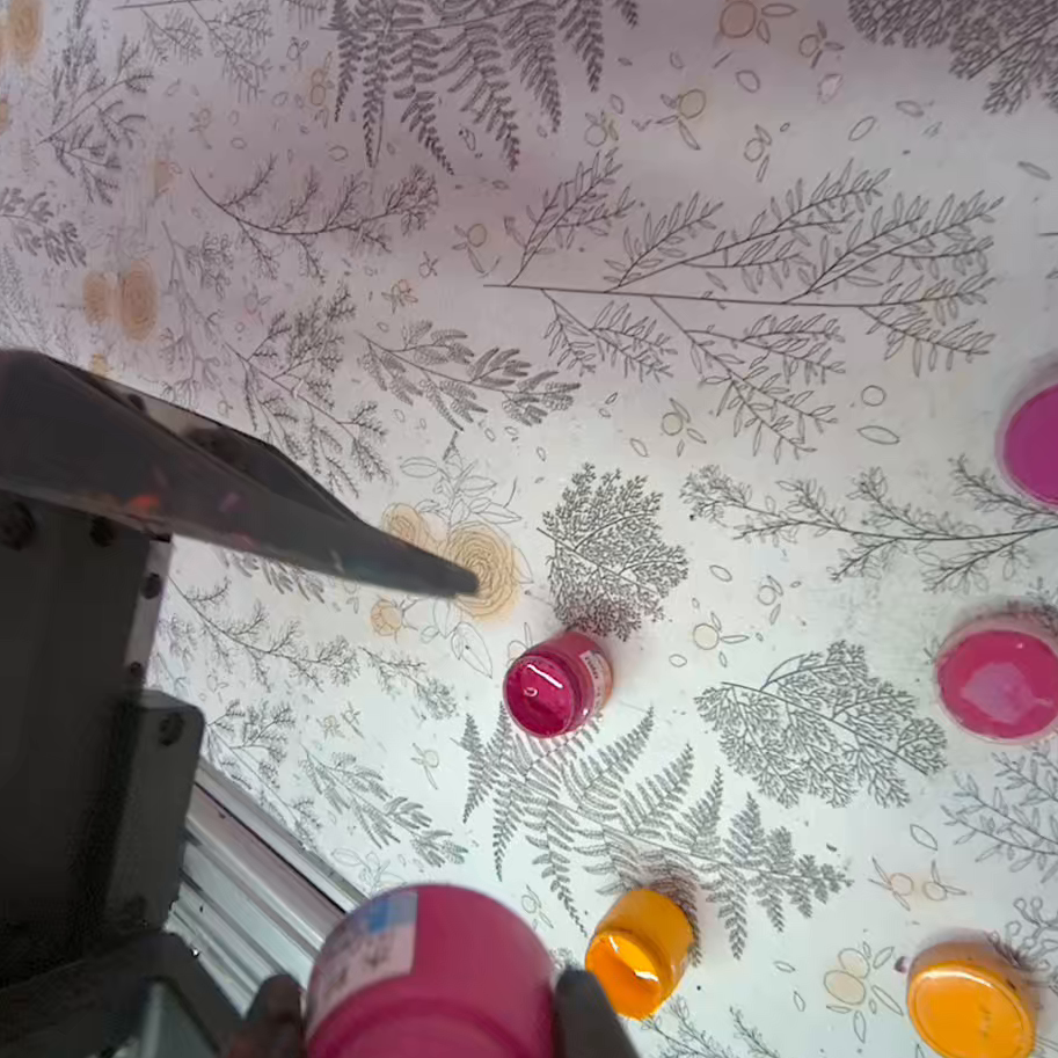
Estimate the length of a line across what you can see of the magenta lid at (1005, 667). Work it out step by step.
Physical span ≈ 3.1 cm
Edge pixels: (1005, 626), (1005, 741)
Apparent span = 741 - 626 = 115 px
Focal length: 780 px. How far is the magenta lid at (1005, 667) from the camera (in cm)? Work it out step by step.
Distance from the camera = focal length · physical span / apparent span = 780 · 3.1 / 115 = 21.0 cm
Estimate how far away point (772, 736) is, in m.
0.27
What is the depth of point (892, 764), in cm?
25.3
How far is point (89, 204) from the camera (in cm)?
46.2
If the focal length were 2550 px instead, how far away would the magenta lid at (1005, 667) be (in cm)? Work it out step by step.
Distance from the camera = focal length · physical span / apparent span = 2550 · 3.1 / 115 = 68.7 cm
